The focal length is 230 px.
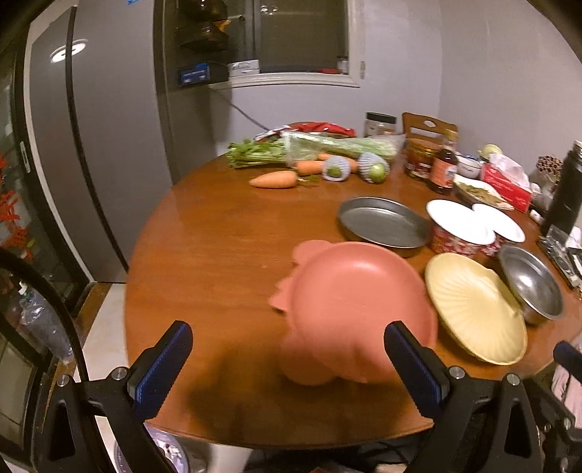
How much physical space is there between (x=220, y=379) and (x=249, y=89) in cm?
148.0

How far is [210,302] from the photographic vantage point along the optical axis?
222 mm

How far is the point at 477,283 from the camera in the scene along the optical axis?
218mm

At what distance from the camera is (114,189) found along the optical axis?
0.829m

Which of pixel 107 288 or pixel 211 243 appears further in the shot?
pixel 107 288

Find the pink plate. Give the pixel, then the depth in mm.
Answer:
(354, 298), 215 mm

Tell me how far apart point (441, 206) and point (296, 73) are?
1.301 metres

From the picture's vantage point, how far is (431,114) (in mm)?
1278

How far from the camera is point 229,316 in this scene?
0.208 meters

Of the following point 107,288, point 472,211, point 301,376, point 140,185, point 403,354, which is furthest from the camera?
point 107,288

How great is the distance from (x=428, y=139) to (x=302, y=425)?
5.094 feet

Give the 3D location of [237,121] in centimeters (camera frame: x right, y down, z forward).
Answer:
(-33.2, -72.9, 132.4)

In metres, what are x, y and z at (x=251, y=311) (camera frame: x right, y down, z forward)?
(-0.039, 0.072, 0.214)

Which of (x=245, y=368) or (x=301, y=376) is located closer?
(x=301, y=376)

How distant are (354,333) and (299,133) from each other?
0.441m

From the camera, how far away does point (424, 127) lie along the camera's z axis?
1.144 m

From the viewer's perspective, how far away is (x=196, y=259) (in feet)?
0.903

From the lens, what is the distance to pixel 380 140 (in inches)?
20.22
